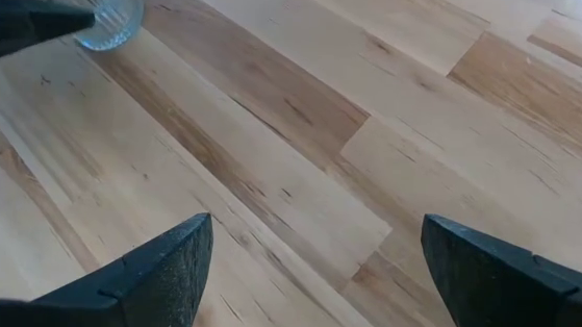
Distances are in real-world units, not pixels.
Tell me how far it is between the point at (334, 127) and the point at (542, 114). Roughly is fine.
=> Roughly 11 centimetres.
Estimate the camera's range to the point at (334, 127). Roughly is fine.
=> I'd say 20 centimetres.
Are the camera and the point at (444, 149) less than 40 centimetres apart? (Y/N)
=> Y
